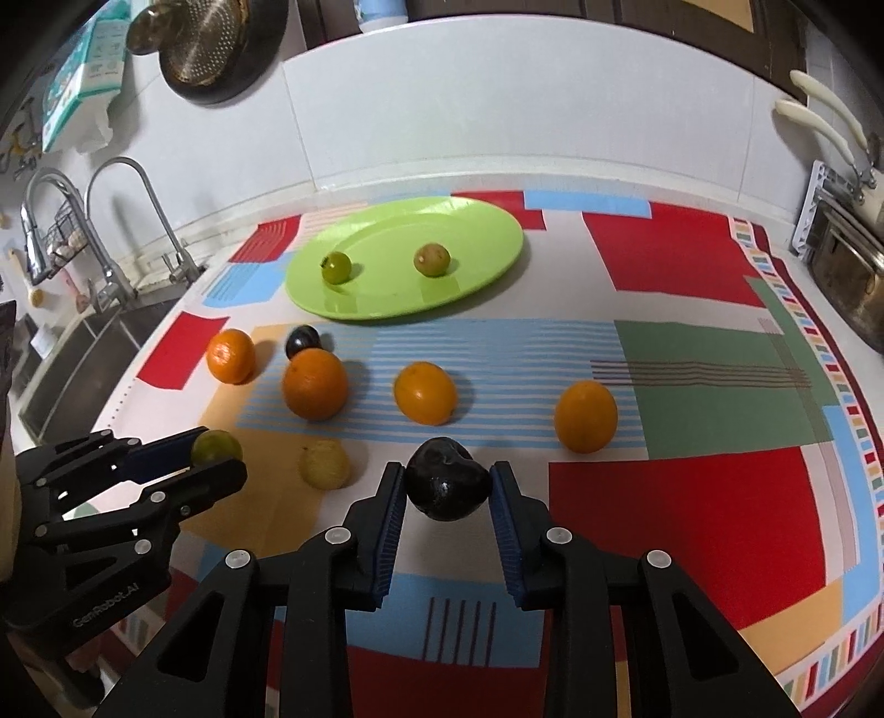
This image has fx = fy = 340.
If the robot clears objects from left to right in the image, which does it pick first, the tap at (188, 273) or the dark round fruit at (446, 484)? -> the tap
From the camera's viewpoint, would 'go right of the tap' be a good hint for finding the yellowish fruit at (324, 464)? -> yes
